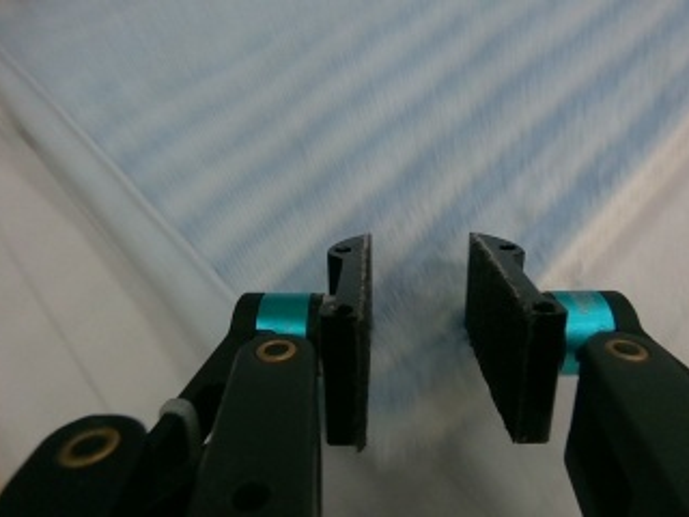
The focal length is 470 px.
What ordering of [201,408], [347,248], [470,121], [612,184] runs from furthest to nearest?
[470,121]
[612,184]
[347,248]
[201,408]

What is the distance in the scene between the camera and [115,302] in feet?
0.435

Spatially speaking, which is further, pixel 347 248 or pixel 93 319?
pixel 93 319

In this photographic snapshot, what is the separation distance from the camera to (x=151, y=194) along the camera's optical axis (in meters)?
0.151

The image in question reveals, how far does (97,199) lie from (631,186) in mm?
161

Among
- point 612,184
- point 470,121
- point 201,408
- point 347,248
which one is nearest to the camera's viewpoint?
point 201,408

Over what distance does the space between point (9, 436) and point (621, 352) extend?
0.135 metres

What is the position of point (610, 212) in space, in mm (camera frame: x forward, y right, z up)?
(122, 72, 12)

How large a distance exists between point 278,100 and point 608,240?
0.376 ft

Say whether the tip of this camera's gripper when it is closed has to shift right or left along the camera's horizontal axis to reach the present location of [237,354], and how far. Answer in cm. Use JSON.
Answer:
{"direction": "left", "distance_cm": 3.1}

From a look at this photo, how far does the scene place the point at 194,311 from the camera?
12.7cm

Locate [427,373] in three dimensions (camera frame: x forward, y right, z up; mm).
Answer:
(108, 19, -27)

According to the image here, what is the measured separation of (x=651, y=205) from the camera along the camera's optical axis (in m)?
0.120

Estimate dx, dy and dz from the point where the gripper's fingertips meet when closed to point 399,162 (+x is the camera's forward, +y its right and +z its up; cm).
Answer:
(3.0, 0.1, 3.6)

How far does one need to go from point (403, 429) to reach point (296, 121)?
0.105 m

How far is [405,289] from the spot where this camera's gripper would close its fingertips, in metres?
0.009

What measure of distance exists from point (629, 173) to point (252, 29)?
14.9 centimetres

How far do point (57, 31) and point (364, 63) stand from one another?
14.2 centimetres

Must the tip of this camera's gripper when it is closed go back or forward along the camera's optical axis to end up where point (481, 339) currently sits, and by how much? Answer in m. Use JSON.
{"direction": "back", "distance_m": 0.023}

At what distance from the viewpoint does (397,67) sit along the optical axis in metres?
0.165

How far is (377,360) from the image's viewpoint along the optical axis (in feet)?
0.367

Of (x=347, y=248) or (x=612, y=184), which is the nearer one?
(x=347, y=248)

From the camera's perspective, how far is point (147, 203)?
0.150 m

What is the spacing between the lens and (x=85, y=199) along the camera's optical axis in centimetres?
15.5

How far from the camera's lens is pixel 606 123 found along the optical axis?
5.40 inches

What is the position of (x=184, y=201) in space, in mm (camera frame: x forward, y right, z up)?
(148, -49, 18)

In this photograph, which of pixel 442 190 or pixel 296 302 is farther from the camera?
pixel 442 190
